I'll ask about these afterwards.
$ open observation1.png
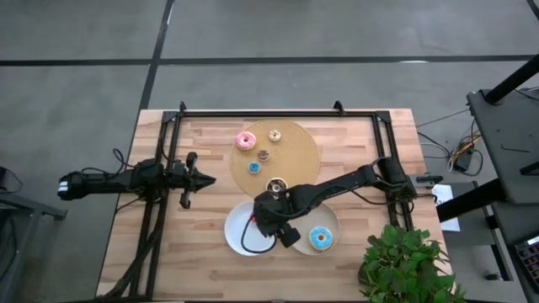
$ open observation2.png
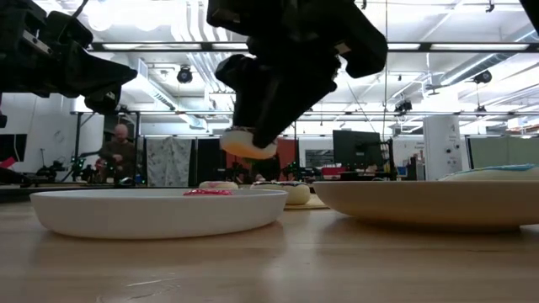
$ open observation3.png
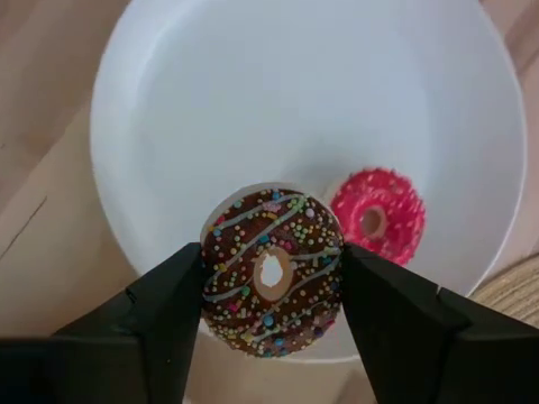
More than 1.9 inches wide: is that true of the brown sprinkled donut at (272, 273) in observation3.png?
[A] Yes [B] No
B
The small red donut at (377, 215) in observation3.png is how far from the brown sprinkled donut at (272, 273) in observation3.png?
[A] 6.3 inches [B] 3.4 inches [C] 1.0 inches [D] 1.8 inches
B
